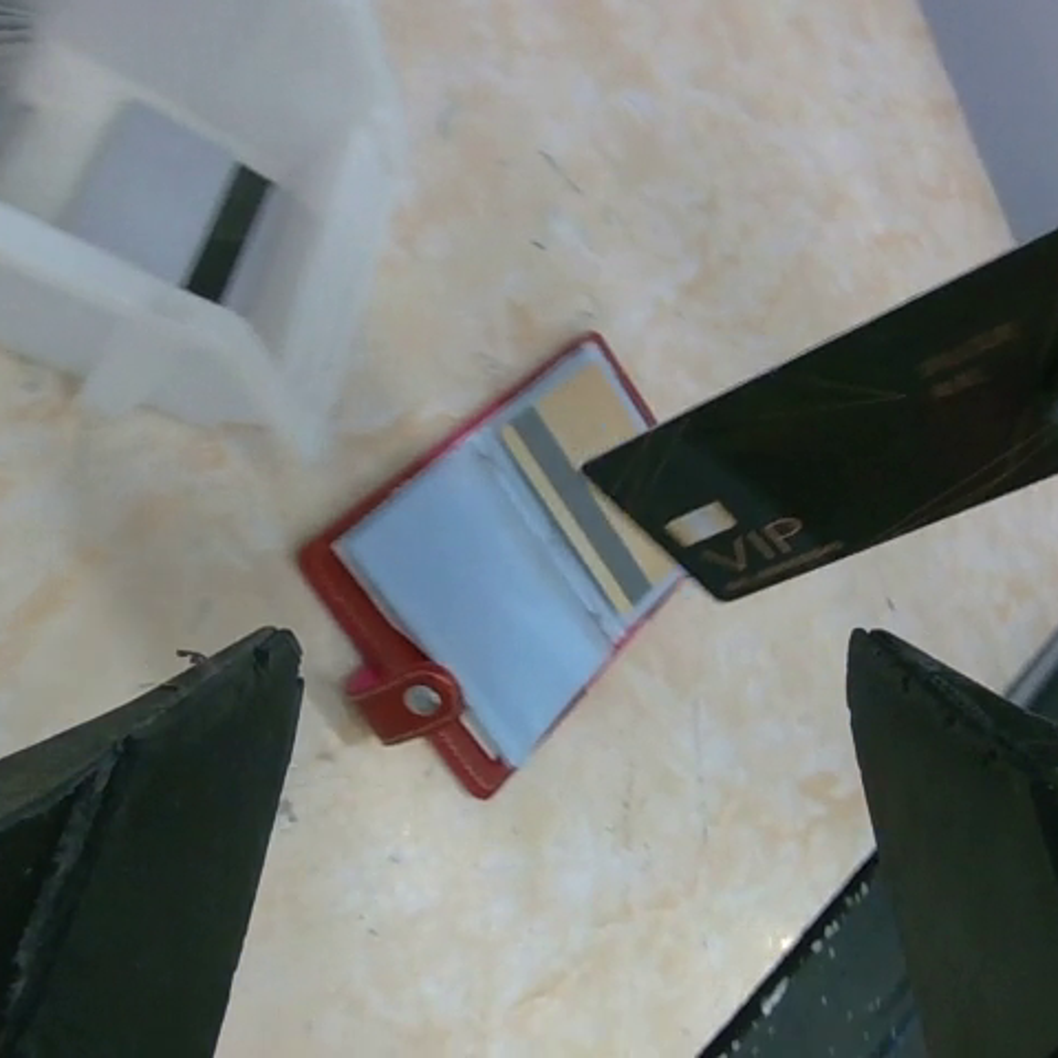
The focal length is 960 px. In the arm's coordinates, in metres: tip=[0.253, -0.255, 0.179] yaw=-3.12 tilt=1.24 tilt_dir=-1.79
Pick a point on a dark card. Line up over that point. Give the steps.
Dark card: pixel (887, 430)
Spot straight below the gripper: (254, 730)
Offset right in the image ≈ 0.042 m
Offset up in the image ≈ 0.036 m
Image right, in the arm's axes = (cos(yaw), sin(yaw)) = (cos(-3.12), sin(-3.12)) = (-1.000, -0.022)
Image up, in the arm's axes = (-sin(yaw), cos(yaw)) = (0.022, -1.000)
Move = offset right * image right + offset up * image up = 0.042 * (-1.000, -0.022) + 0.036 * (0.022, -1.000) = (-0.041, -0.037) m
Goal = tip + move = (0.253, -0.255) + (-0.041, -0.037) = (0.212, -0.292) m
Length of the move = sqrt((-0.041)^2 + (-0.037)^2) = 0.055 m
Already lined up (within 0.02 m)? 0.055 >= 0.02, so no
